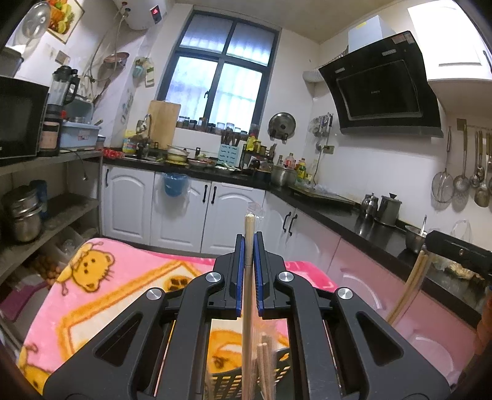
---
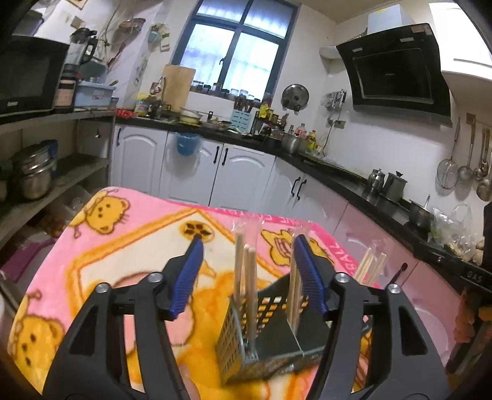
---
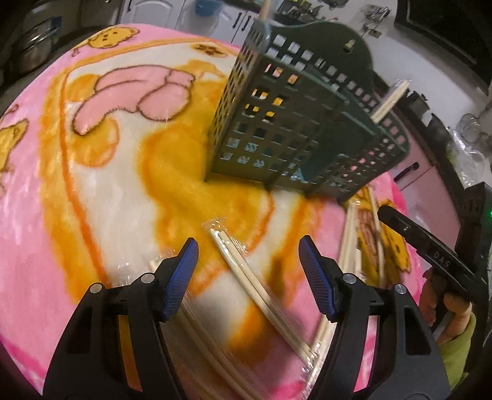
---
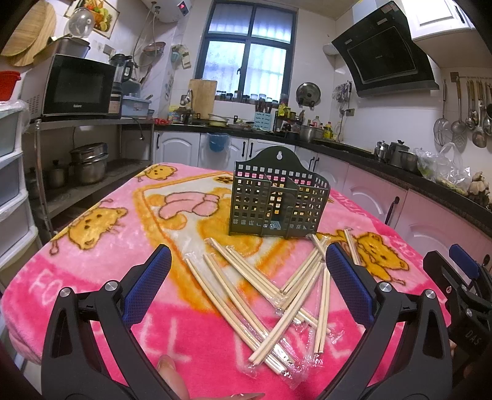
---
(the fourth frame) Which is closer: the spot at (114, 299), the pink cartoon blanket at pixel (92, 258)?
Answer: That would be the spot at (114, 299).
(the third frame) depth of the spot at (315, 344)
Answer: About 106 mm.
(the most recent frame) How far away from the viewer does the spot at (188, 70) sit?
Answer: I'd estimate 1760 mm.
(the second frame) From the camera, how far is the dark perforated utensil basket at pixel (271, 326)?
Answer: It's about 192 mm away.
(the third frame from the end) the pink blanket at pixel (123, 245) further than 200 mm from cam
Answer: yes
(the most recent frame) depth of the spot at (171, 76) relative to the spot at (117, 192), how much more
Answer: By about 1276 mm.
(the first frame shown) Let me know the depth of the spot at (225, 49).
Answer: The spot at (225, 49) sits about 1696 mm away.
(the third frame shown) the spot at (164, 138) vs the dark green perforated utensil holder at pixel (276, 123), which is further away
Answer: The spot at (164, 138) lies farther out.
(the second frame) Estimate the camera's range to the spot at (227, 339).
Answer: Close to 158 mm.
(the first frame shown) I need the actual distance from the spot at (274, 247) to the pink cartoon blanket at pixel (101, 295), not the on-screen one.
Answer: They're about 1030 mm apart.
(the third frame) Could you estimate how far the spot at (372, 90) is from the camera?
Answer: I'd estimate 152 mm.
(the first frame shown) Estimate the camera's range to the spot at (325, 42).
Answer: Looks like 1666 mm.
